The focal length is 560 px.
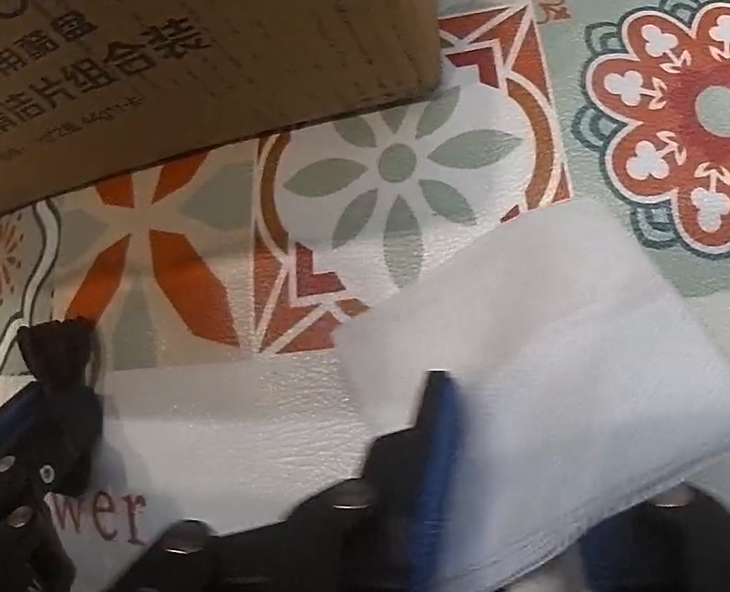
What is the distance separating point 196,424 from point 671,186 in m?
0.148

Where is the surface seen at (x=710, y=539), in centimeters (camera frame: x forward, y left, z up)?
(6.3, -4.6, -3.6)

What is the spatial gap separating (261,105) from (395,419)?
0.301 ft

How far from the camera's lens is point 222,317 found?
16.2cm

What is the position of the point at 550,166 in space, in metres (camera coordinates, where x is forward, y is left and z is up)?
(0.138, -0.048, 0.034)

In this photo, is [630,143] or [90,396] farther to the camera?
[90,396]

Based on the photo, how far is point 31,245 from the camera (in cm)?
20.5

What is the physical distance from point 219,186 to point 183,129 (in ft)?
0.071

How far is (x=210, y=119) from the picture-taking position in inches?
6.17

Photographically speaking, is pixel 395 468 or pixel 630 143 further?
pixel 630 143

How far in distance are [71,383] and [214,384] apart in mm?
56

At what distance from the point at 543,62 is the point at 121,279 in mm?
152

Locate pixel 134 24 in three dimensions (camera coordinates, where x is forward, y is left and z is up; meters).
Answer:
(0.111, 0.057, 0.059)

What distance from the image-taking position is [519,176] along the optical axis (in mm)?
141

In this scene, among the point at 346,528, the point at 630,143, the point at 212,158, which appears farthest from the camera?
the point at 212,158

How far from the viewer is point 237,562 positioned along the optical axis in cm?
7.9

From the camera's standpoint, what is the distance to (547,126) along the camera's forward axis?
141 mm

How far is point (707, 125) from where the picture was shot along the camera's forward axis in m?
0.126

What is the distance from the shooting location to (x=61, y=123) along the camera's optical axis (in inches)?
5.88

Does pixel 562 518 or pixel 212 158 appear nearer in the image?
pixel 562 518

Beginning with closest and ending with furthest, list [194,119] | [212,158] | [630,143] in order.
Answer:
[630,143] < [194,119] < [212,158]

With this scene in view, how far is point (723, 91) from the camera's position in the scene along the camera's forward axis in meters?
0.125

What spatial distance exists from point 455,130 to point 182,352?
10.4 centimetres
